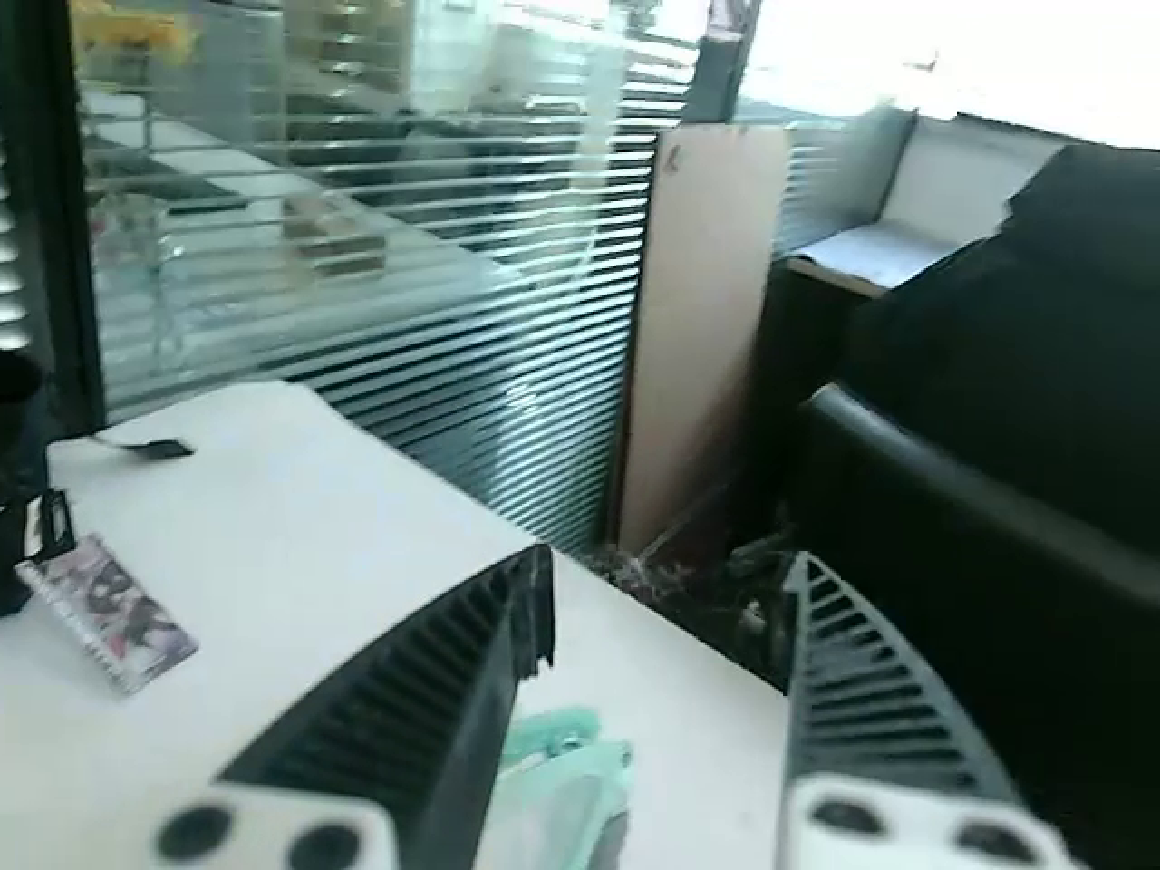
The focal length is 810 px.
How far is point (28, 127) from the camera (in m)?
0.56
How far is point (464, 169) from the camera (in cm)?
94.5
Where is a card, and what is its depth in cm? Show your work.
Pixel: (100, 608)
Edge pixels: (57, 555), (162, 673)
Size in pixels = √((162 - 57)² + (673 - 555)²) = 158 px
Physical size ≈ 9.4 cm
Distance from the camera = focal length × physical size / size in pixels = 810 × 9.4 / 158 = 48.2 cm
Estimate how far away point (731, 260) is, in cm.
135.1
